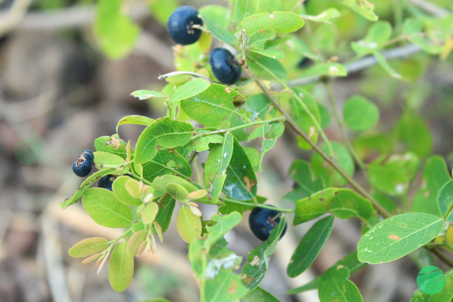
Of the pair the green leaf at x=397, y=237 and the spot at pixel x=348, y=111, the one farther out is the spot at pixel x=348, y=111.
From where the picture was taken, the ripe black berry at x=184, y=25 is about 3.8 in away.
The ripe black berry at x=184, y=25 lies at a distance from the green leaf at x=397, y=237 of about 2.5 in.
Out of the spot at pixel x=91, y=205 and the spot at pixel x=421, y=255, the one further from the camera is the spot at pixel x=421, y=255.
